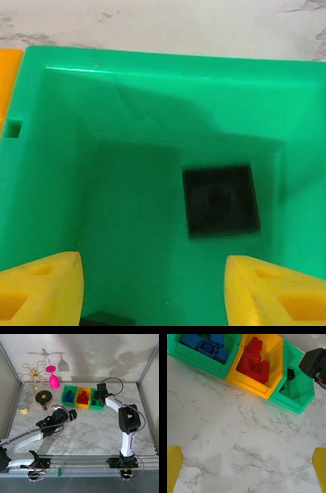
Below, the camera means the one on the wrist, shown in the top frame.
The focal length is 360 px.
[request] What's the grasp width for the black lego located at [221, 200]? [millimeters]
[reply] roughly 33 mm
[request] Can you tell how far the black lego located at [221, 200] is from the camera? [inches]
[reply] roughly 6.7 in
